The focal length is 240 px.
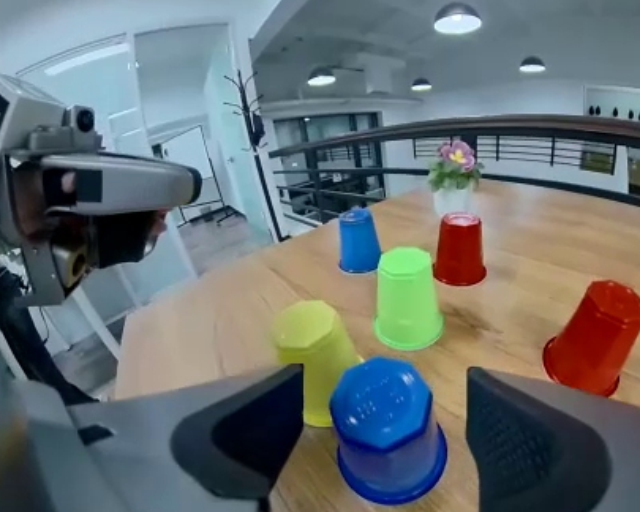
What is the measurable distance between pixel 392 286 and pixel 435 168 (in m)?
0.313

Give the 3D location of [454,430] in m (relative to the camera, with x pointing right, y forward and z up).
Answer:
(0.086, 0.126, -0.124)

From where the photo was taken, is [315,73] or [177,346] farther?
[315,73]

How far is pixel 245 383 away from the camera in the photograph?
0.242 feet

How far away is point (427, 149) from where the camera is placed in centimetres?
564.2

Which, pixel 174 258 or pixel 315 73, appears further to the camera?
pixel 315 73

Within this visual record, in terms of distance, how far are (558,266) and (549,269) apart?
0.019 metres

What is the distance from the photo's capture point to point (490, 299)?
0.219 meters

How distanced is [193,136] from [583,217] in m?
5.012

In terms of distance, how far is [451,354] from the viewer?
18.0 cm

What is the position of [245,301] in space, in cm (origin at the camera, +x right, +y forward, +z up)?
(-10.6, 34.2, -6.2)

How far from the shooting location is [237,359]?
0.807ft

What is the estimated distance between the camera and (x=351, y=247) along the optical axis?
1.078 ft

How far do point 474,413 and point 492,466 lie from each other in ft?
0.067

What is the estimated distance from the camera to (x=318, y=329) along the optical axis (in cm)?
14.9

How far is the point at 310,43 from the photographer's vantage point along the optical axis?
3928 mm

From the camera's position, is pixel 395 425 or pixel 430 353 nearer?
pixel 395 425
